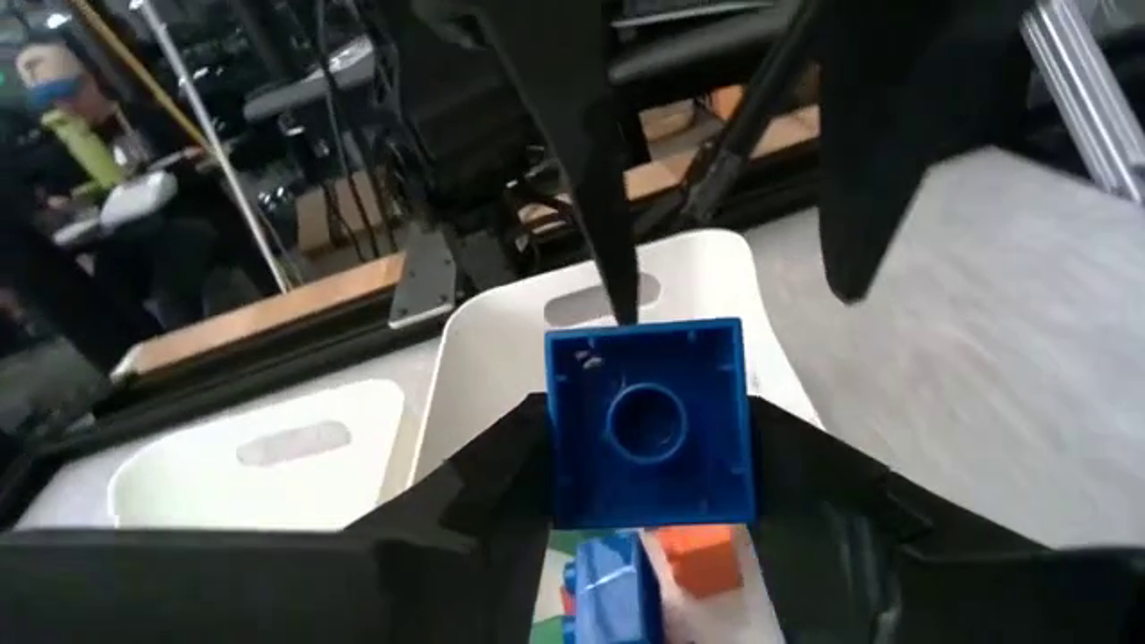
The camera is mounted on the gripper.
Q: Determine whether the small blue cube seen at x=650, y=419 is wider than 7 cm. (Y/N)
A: N.
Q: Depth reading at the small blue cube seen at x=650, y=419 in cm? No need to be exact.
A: 10
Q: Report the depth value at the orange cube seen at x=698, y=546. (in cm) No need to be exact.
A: 19
